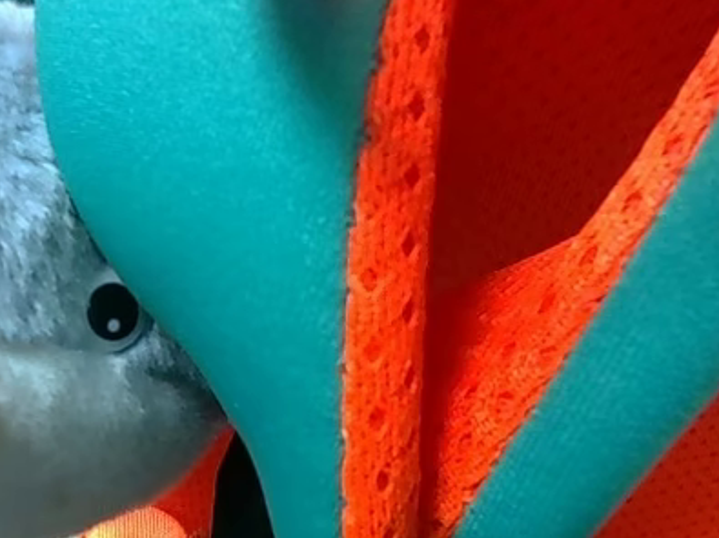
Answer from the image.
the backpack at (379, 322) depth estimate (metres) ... 0.073
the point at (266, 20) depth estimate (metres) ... 0.068
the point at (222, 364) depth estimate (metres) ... 0.080
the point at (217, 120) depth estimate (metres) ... 0.072
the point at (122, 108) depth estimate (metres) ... 0.075
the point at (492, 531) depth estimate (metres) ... 0.073
